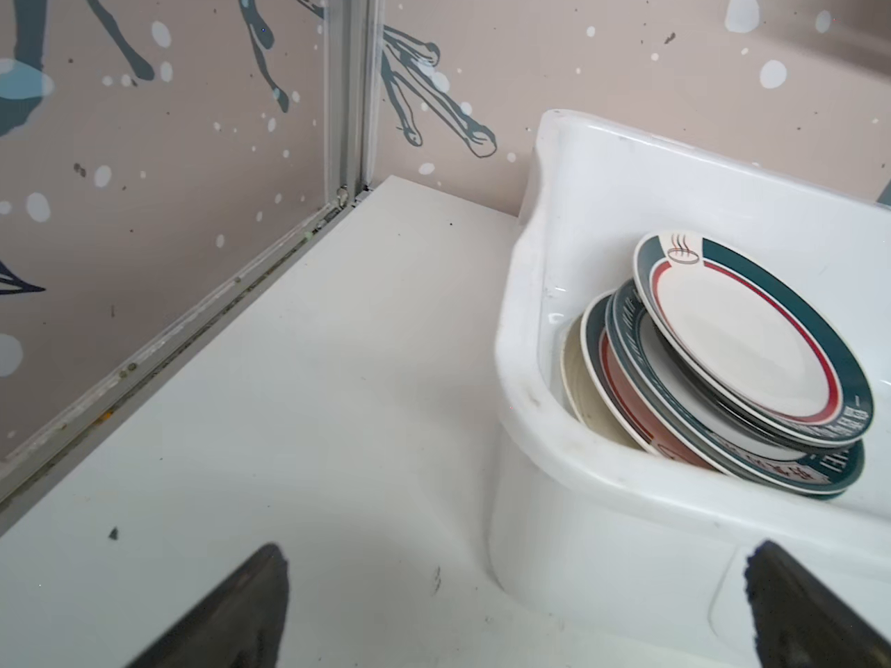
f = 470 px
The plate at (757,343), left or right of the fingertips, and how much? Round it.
0.18 m right
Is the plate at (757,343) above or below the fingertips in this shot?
above
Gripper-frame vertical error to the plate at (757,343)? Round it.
0.09 m down
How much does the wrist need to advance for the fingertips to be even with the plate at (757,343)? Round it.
0.23 m
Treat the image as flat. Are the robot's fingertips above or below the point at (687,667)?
above
